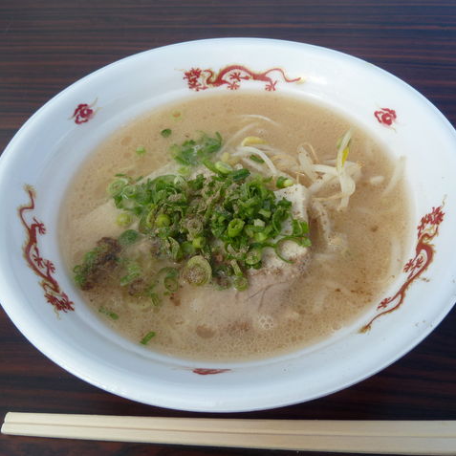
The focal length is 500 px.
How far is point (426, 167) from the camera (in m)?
0.225
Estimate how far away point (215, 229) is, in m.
0.219
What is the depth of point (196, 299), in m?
0.226
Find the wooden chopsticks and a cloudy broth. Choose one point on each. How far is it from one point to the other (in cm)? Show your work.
Wooden chopsticks: at (280, 435), depth ≈ 18.9 cm
Cloudy broth: at (230, 313), depth ≈ 22.2 cm
Gap in the image plane ≈ 4.5 cm
Depth gap = 22.2 - 18.9 = 3.3 cm
Straight-line distance = √(gap in the image plane² + depth gap²) = √(4.5² + 3.3²) = 5.6 cm
